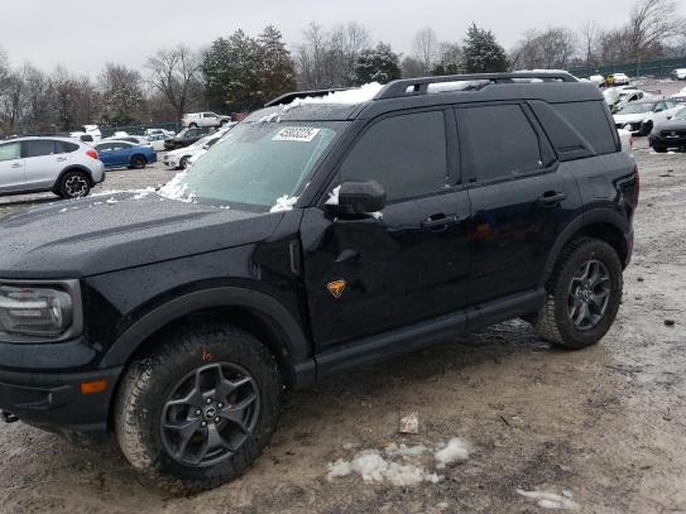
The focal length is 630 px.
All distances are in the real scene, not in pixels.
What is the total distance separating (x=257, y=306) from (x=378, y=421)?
47.2 inches

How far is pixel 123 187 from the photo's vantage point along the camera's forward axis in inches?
755

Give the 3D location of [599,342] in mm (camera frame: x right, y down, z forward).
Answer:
(1963, 658, 4890)

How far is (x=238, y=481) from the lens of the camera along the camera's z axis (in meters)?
3.18

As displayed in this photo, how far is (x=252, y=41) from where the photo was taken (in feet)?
214

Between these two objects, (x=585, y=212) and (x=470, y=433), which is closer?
(x=470, y=433)

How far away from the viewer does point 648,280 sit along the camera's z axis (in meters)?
6.45

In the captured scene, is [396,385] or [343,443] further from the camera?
[396,385]

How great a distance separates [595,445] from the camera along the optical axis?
345cm

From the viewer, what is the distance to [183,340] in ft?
9.65

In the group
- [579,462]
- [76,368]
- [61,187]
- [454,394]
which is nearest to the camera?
[76,368]

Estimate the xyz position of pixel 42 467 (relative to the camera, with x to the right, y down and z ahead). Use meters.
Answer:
(-1.64, 1.15, 3.38)

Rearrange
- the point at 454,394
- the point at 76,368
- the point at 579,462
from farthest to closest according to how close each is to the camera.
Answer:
1. the point at 454,394
2. the point at 579,462
3. the point at 76,368

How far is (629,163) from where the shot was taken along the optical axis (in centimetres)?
484

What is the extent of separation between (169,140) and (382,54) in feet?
102

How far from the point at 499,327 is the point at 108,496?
339 cm

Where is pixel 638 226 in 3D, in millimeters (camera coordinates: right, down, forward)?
(4248, -437, 9183)

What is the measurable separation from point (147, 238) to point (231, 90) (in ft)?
215

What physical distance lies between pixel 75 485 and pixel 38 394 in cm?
79

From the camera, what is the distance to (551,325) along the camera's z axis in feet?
14.8

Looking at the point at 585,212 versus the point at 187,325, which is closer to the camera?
the point at 187,325

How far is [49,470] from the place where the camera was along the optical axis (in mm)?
3358

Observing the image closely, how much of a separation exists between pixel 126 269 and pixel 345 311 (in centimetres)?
117
